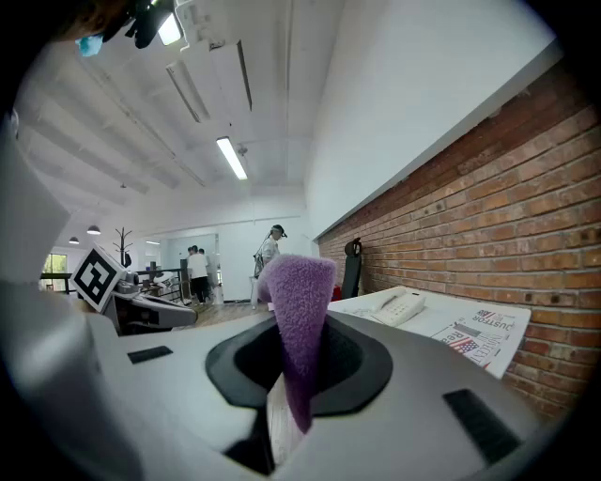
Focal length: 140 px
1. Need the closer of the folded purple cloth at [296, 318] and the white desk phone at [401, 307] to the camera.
folded purple cloth
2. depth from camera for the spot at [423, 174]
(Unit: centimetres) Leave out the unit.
59.8
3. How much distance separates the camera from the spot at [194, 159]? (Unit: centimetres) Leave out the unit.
239.8
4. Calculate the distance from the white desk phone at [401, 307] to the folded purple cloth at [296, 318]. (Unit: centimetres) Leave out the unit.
61.3
